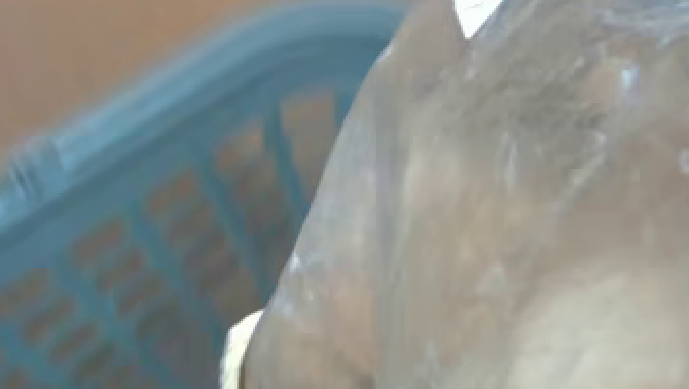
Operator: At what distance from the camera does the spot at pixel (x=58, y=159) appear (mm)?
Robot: 256
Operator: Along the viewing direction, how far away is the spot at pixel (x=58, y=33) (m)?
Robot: 0.418
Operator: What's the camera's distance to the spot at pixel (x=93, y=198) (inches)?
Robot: 10.5
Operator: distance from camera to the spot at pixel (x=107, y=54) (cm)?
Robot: 43.8
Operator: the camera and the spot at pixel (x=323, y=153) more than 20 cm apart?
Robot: yep
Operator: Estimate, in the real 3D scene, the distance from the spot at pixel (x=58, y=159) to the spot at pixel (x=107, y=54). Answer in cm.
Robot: 20.1
